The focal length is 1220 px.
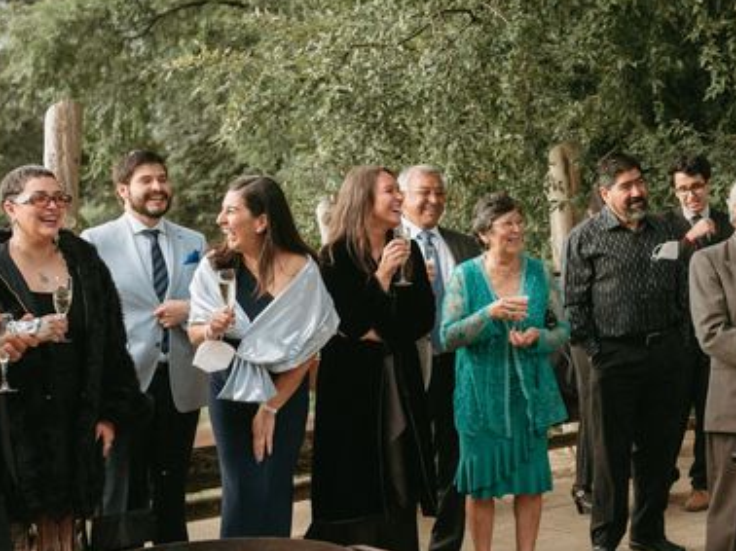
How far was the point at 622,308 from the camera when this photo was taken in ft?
19.1

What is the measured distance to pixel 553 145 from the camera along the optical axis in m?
9.42

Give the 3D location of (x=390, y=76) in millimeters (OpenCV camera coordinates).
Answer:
(170, -1467, 9077)

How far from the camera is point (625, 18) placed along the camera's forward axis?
9208mm

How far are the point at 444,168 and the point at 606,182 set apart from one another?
322 cm

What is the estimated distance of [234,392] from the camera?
4.61 m

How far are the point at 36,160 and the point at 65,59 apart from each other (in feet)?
20.9

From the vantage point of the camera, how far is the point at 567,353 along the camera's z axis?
735 cm

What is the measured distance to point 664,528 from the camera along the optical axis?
649cm

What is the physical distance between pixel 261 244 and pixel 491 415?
4.41 ft

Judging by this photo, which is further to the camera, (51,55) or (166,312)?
(51,55)

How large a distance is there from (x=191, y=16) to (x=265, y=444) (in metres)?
13.9

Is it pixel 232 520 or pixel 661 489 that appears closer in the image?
pixel 232 520

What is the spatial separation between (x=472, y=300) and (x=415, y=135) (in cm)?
401

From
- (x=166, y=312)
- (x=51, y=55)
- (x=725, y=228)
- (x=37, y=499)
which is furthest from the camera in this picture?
(x=51, y=55)

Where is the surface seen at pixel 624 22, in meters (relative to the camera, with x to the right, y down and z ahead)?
(1.95, -1.92, 9.23)

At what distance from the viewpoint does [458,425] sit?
17.8 ft

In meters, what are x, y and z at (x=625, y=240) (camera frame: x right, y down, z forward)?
(1.26, -0.17, 5.89)

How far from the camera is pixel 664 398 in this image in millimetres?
5969

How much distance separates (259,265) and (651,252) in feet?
6.96

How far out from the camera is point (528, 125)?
9.12 m

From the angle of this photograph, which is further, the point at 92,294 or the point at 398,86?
the point at 398,86

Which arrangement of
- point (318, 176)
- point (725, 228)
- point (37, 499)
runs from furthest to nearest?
point (318, 176)
point (725, 228)
point (37, 499)
